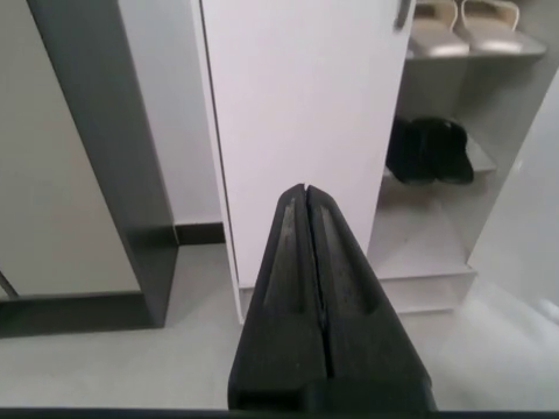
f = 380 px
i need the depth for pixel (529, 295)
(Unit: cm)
approximately 63.5cm
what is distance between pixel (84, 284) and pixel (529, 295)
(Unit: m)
approximately 0.766m
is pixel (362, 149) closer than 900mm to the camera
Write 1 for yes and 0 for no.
1
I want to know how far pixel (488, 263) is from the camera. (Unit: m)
approximately 0.683m
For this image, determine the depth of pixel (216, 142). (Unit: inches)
approximately 20.3in
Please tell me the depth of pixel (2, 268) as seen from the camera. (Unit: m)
approximately 0.633m
